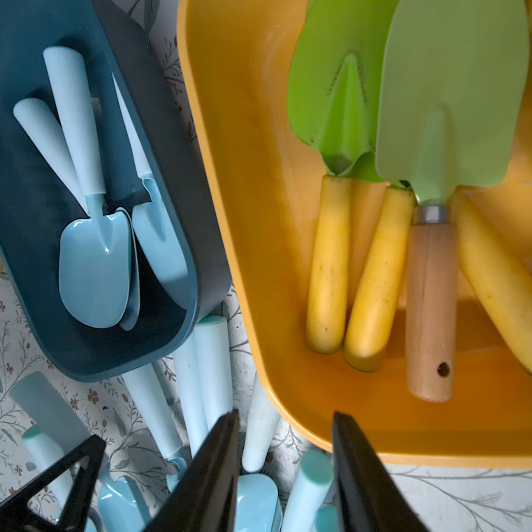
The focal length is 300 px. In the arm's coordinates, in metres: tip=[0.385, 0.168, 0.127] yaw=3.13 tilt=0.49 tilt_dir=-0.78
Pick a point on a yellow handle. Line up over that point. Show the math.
Yellow handle: at (374, 307)
Spot straight below the gripper: (345, 331)
Error right in the picture ~ 0.017 m
Error up in the picture ~ 0.017 m
Picture right, in the arm's axes = (cos(yaw), sin(yaw)) = (cos(3.13), sin(3.13)) = (-1.000, 0.012)
Picture up, in the arm's axes = (-sin(yaw), cos(yaw)) = (-0.012, -1.000)
Move = error right * picture right + error up * picture up = 0.017 * (-1.000, 0.012) + 0.017 * (-0.012, -1.000) = (-0.017, -0.017) m
New position = tip + move = (0.385, 0.168) + (-0.017, -0.017) = (0.368, 0.151) m
Distance to move = sqrt((-0.017)**2 + (-0.017)**2) = 0.024 m
Already lined up (within 0.02 m)? 0.024 >= 0.02, so no
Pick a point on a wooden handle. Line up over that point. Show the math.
Wooden handle: at (433, 240)
Spot straight below the gripper: (345, 331)
Error right in the picture ~ 0.043 m
Error up in the picture ~ 0.054 m
Picture right, in the arm's axes = (cos(yaw), sin(yaw)) = (cos(3.13), sin(3.13)) = (-1.000, 0.012)
Picture up, in the arm's axes = (-sin(yaw), cos(yaw)) = (-0.012, -1.000)
Move = error right * picture right + error up * picture up = 0.043 * (-1.000, 0.012) + 0.054 * (-0.012, -1.000) = (-0.044, -0.053) m
New position = tip + move = (0.385, 0.168) + (-0.044, -0.053) = (0.341, 0.115) m
Distance to move = sqrt((-0.044)**2 + (-0.053)**2) = 0.069 m
Already lined up (within 0.02 m)? 0.069 >= 0.02, so no
